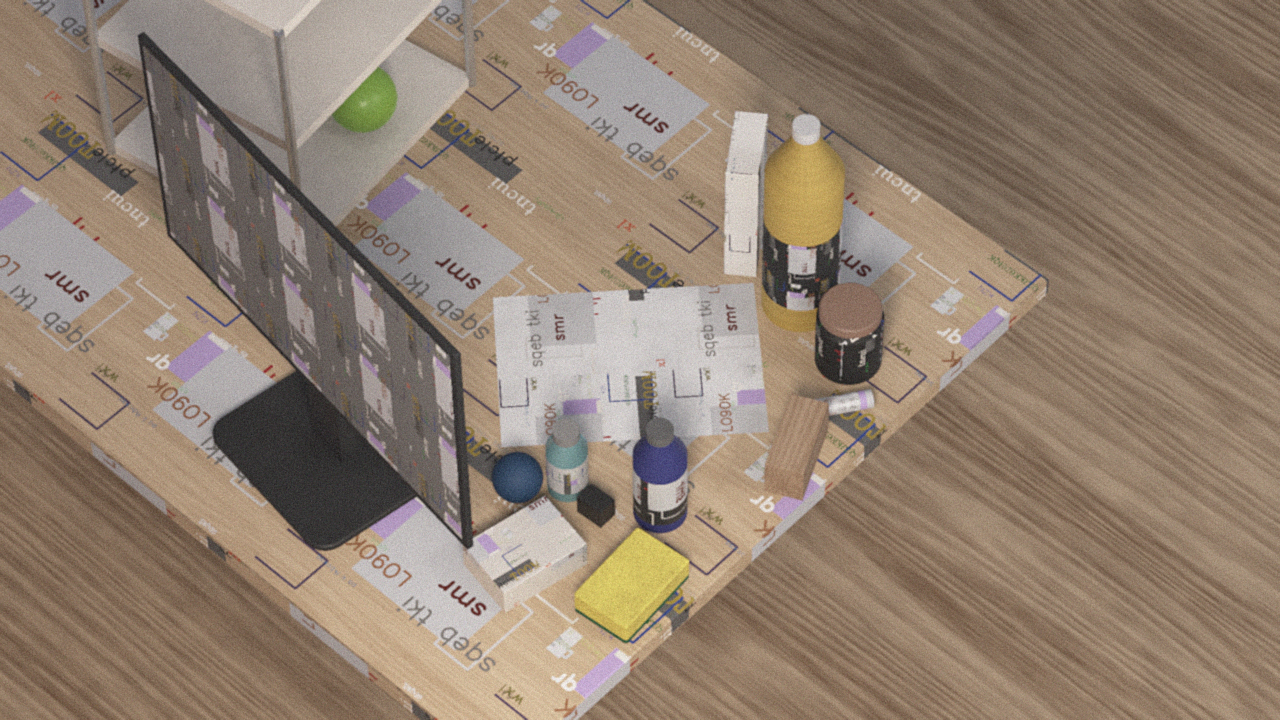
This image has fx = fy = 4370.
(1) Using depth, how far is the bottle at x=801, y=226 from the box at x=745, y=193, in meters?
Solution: 0.11
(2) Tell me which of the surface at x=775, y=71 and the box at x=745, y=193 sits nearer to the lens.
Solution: box at x=745, y=193
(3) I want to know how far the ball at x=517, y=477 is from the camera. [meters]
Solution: 4.75
